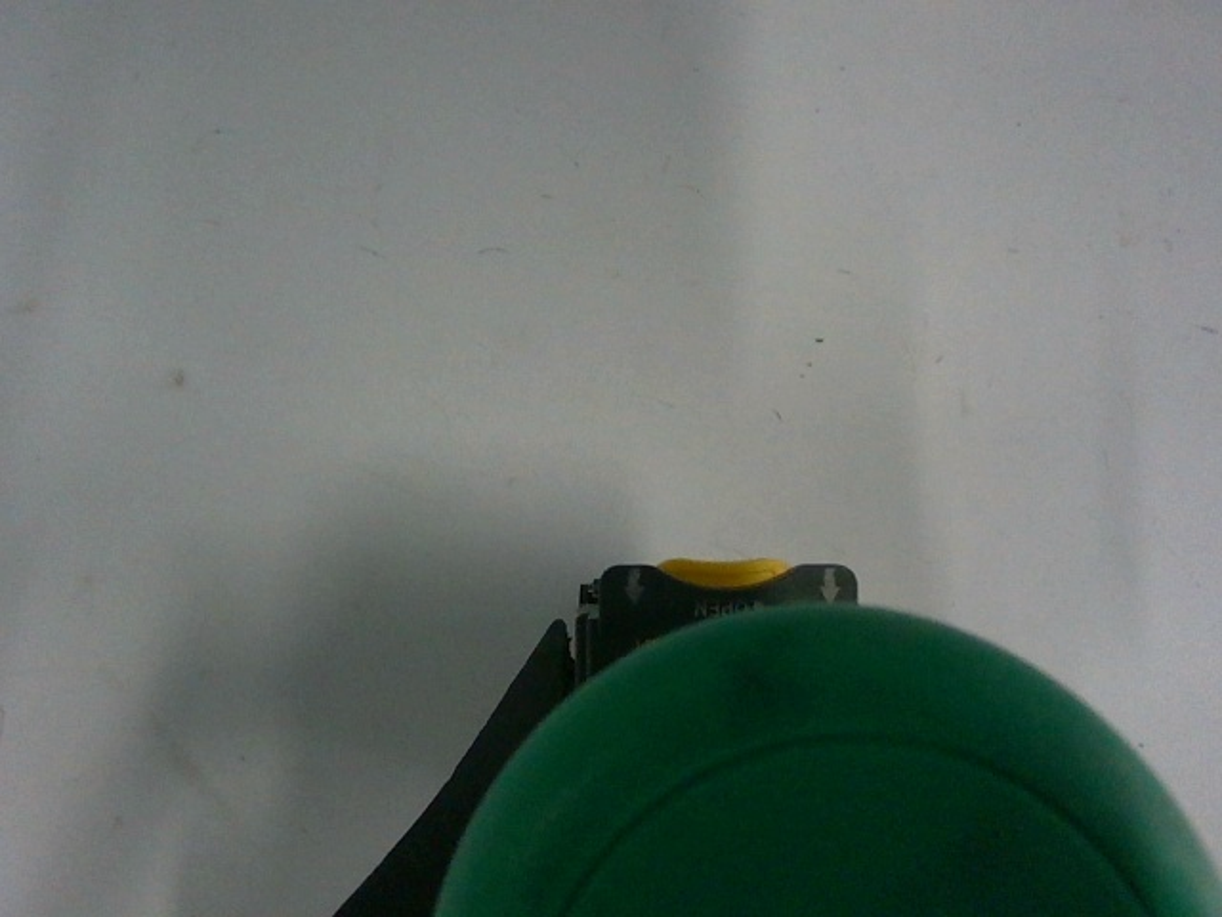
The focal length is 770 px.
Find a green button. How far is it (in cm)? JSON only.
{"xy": [821, 784], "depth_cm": 5.6}
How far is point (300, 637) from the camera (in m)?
0.109
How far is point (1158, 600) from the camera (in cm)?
12.1
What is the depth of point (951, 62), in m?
0.132
